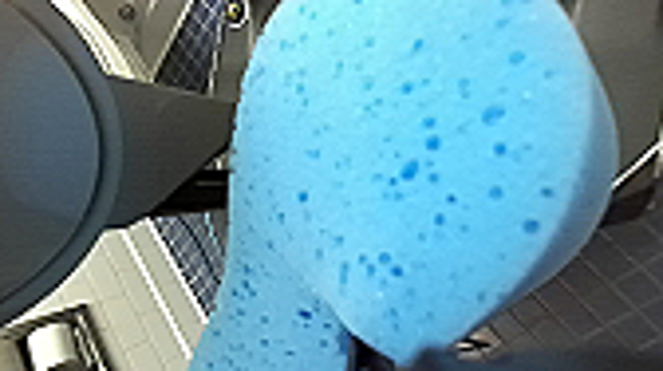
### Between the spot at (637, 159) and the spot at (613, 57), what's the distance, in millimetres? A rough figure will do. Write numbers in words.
One hundred six millimetres

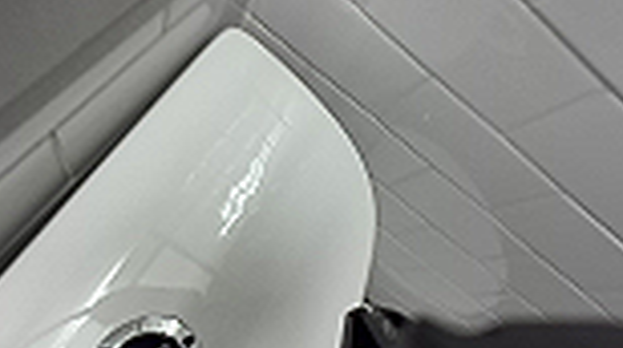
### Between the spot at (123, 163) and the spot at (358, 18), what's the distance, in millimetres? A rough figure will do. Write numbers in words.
One hundred ninety-eight millimetres

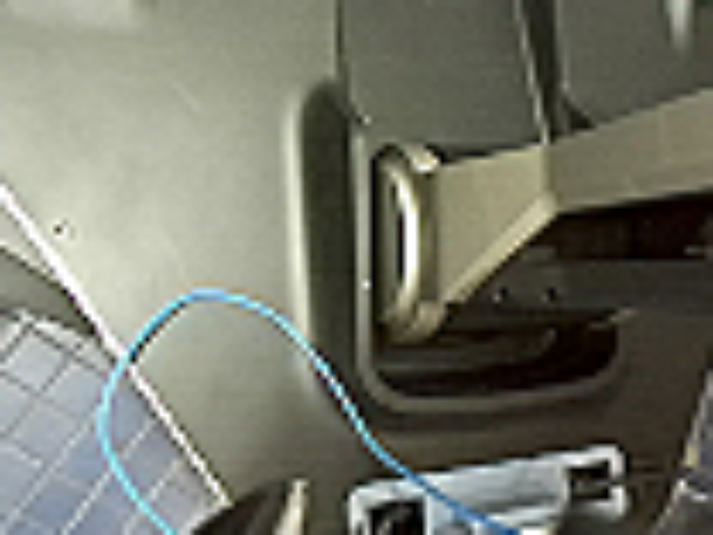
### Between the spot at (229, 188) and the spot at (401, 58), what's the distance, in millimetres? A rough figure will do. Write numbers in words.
One hundred ninety millimetres

